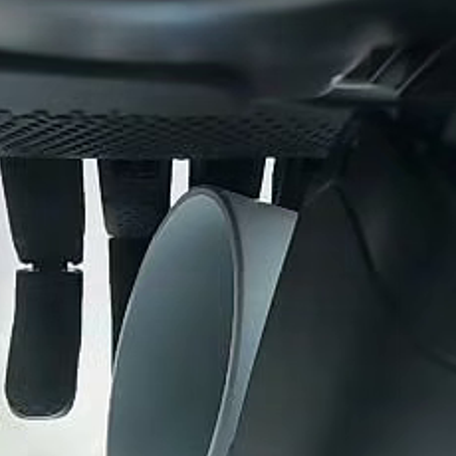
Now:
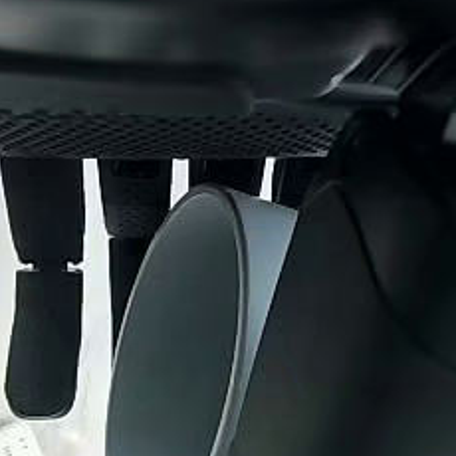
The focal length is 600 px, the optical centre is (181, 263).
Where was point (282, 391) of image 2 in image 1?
on the gripper
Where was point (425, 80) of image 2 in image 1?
on the gripper
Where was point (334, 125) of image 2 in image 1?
on the gripper
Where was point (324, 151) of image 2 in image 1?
on the gripper
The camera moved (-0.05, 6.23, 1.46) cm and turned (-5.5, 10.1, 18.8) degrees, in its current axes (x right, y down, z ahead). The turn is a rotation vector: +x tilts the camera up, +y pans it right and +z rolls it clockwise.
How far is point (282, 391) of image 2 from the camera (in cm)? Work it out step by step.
In image 1: it moves with the camera, so can't triangulate
Depth by eye ≈ 7.0 cm
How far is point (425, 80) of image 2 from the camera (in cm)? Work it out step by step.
In image 1: it moves with the camera, so can't triangulate
Depth by eye ≈ 5.8 cm
